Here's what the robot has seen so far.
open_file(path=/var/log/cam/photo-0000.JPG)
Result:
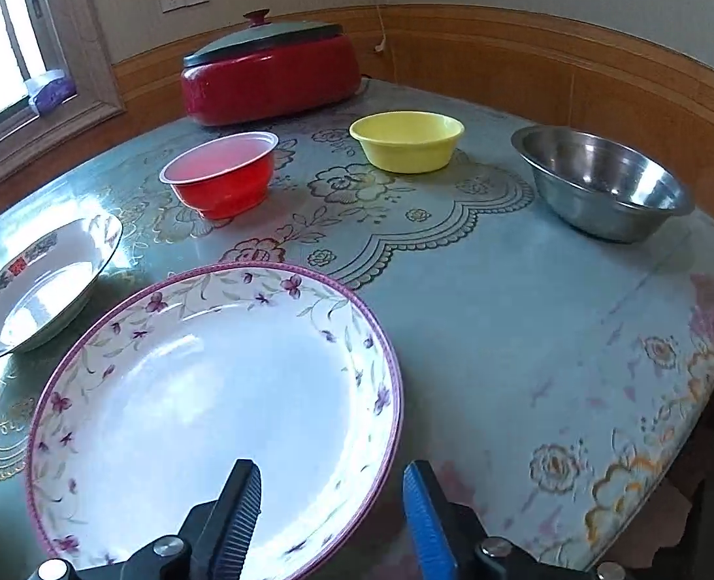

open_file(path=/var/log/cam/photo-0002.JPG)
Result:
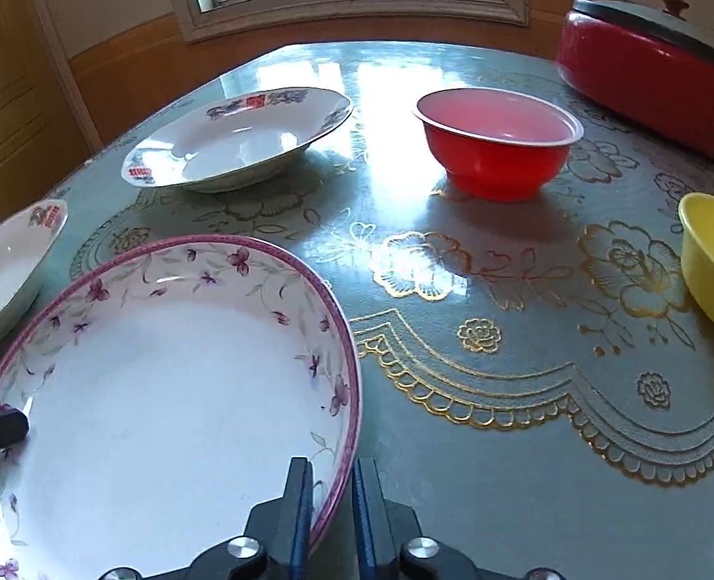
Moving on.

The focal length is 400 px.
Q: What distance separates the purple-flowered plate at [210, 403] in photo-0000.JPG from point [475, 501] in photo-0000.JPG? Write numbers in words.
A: fourteen centimetres
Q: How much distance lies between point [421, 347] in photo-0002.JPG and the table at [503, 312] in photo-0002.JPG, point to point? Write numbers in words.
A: five centimetres
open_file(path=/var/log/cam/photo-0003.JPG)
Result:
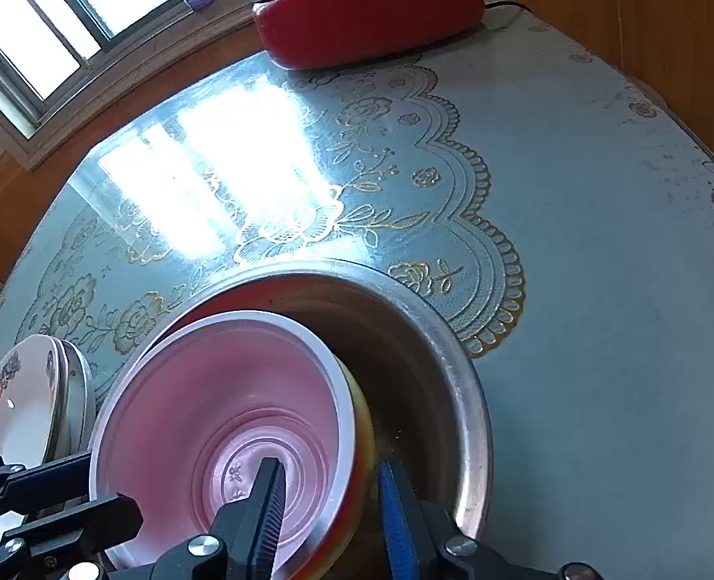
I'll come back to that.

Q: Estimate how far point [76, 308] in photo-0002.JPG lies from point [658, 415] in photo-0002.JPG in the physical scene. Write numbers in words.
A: thirty-one centimetres
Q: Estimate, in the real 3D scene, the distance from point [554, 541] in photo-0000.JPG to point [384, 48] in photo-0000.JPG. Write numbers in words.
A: one hundred eighty-eight centimetres
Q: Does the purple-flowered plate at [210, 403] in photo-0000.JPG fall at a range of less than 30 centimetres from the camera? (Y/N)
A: Y
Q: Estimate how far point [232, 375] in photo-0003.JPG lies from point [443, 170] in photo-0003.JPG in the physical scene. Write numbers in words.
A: twenty centimetres
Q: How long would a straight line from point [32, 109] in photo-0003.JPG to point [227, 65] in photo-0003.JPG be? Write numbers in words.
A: one hundred six centimetres
